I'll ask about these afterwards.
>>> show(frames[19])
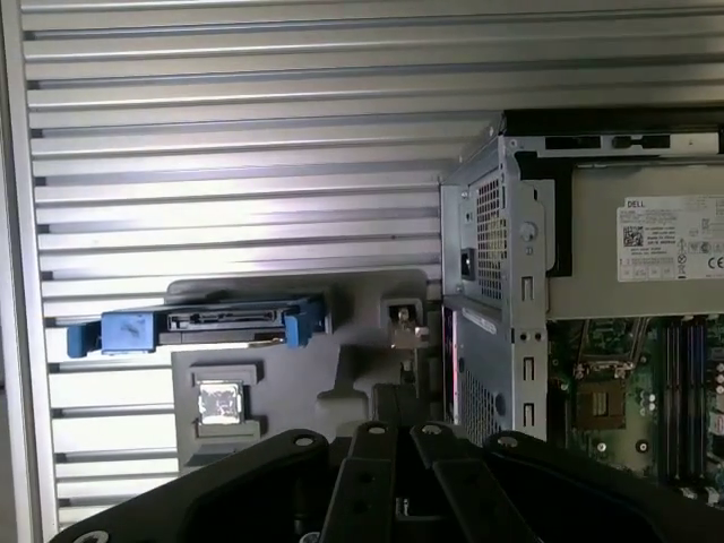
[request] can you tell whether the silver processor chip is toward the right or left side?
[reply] left
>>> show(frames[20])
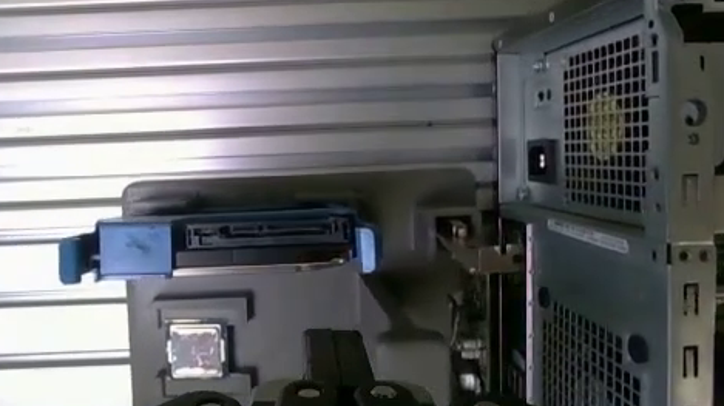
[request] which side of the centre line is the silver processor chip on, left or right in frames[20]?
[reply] left
